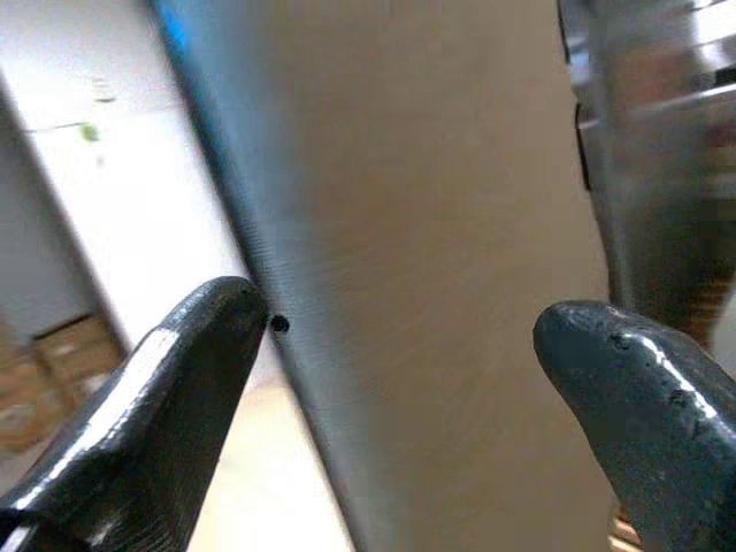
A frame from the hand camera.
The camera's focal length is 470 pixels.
Has the surface at (206, 309) got more than 2 in of space between it and the camera? Return a boolean.

True

Please tell me the depth of the surface at (206, 377) as seen from the camera.

3 in

What's the as-the-crow-flies distance from the surface at (202, 385) to the surface at (626, 510)?

3 in

Can you tell if the surface at (142, 383) is more than 3.1 in away from the camera? Return a boolean.

False

How far into the scene is the surface at (202, 385), counting from the camera?

3 in

Give me the range from the camera to the surface at (643, 383).

3 in

